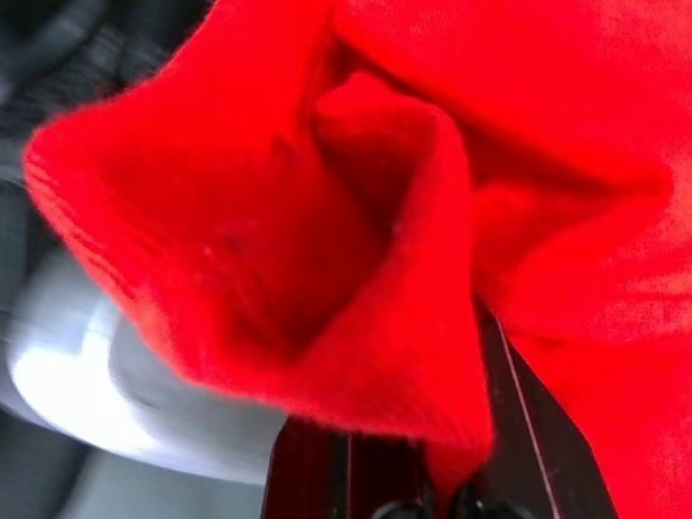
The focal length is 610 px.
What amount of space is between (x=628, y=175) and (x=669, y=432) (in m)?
0.041

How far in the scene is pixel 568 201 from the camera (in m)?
0.083

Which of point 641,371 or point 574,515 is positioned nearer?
point 574,515

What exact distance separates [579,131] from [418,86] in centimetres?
2.2

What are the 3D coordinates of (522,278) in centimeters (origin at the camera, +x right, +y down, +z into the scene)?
(2.5, 0.3, 8.7)

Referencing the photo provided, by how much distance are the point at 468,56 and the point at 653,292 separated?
0.142 feet

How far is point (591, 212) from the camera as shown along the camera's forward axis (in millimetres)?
83

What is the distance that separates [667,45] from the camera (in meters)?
0.087

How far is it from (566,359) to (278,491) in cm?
5.5

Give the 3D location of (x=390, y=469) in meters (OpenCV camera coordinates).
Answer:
(0.004, 0.021, 0.062)

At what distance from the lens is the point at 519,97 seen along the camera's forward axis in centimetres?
7.9

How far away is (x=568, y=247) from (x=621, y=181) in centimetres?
1.1

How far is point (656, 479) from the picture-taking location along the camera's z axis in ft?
0.306

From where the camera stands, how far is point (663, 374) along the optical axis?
0.092m

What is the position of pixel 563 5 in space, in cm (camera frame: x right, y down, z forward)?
(3.1, -3.6, 8.5)

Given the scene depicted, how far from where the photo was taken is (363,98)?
0.080 meters

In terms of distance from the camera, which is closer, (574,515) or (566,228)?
(574,515)

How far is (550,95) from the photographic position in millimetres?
80

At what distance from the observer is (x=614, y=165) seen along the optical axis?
3.19 inches
